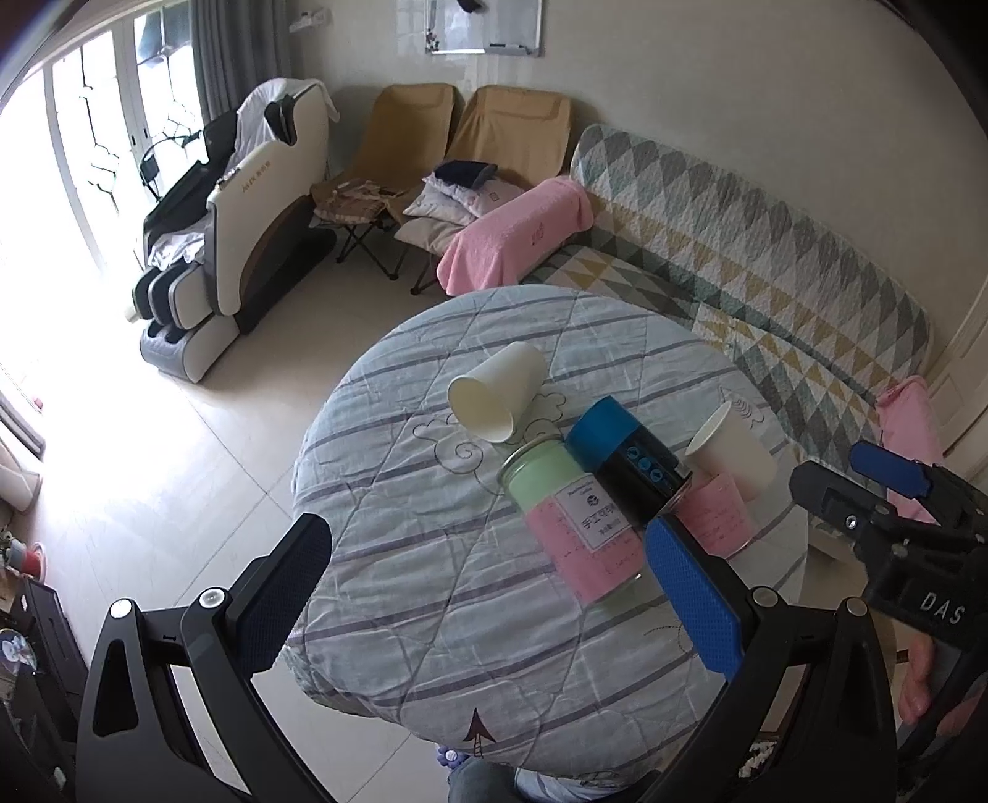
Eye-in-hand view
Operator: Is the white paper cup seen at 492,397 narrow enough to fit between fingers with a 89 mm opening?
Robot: Yes
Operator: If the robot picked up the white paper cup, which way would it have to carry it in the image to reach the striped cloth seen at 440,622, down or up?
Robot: Down
